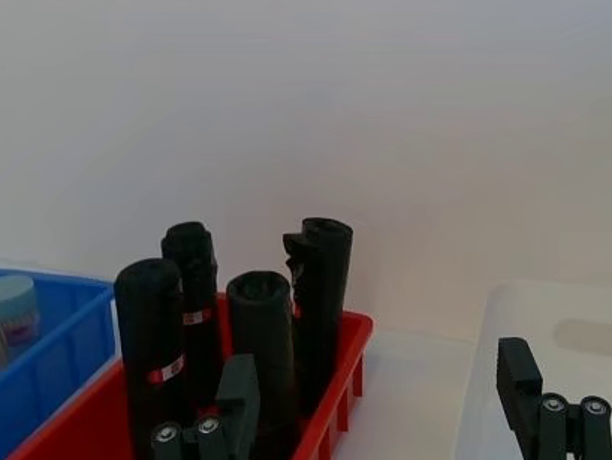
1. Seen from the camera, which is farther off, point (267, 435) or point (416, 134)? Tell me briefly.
Point (416, 134) is farther.
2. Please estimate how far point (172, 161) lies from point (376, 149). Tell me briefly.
That's roughly 9.4 in.
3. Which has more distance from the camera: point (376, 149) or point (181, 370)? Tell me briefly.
Looks like point (376, 149).
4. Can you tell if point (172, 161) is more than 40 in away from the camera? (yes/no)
No.
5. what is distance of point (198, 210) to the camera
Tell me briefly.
Roughly 27.2 in from the viewpoint.
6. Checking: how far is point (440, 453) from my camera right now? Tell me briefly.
The depth is 19.0 in.
